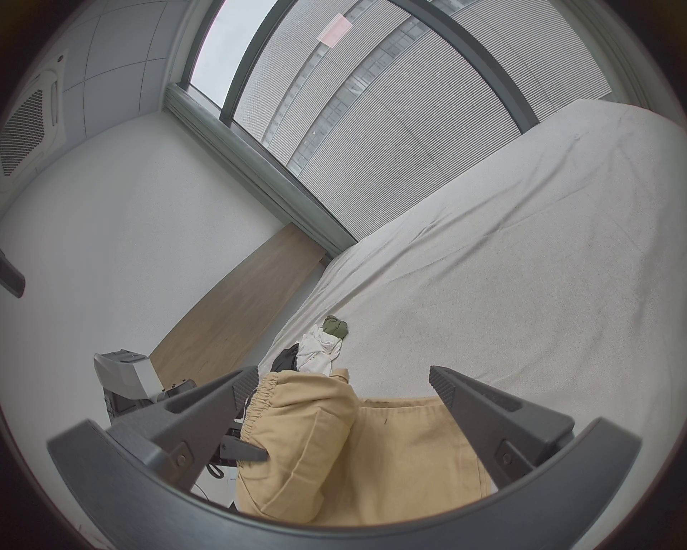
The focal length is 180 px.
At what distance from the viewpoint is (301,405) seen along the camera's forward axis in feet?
0.551

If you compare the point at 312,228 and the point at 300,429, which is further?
the point at 312,228

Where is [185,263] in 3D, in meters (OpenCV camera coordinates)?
(-0.945, -0.074, 0.910)

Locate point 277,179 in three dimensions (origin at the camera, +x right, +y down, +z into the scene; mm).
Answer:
(-470, -694, 1213)

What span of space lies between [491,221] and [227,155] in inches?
67.47

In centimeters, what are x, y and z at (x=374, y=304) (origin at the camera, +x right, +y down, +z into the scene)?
(9.3, 8.2, 53.4)

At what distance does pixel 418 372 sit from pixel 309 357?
12.62 inches

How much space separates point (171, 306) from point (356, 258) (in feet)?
3.545

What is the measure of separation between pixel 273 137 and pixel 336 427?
165.9 cm

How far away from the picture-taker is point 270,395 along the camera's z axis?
17.5cm

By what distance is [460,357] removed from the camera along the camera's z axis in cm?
23.0

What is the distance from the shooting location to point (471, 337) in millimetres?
239

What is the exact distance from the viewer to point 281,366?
60.3 centimetres

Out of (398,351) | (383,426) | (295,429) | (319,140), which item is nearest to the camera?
(295,429)

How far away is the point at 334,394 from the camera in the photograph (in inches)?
7.09

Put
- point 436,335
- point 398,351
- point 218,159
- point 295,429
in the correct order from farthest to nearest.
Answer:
1. point 218,159
2. point 398,351
3. point 436,335
4. point 295,429

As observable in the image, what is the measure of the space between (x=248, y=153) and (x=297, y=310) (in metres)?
1.192

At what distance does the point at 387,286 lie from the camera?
55.2cm

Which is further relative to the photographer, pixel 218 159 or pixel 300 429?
pixel 218 159

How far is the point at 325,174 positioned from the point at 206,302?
1124mm

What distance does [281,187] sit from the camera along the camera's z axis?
4.048 feet

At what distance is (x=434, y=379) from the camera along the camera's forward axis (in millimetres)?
85

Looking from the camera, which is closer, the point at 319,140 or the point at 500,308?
the point at 500,308
